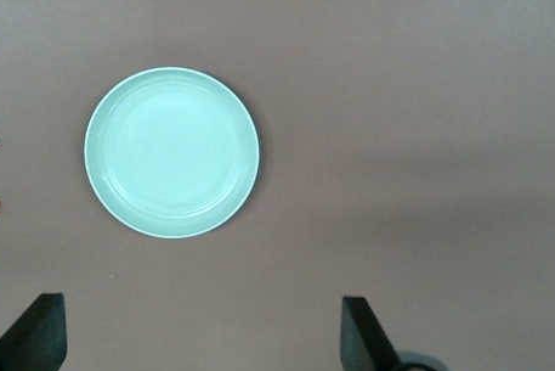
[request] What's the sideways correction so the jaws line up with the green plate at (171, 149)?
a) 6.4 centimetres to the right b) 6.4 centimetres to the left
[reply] b
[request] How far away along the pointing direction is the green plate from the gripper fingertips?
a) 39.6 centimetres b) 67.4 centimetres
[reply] a
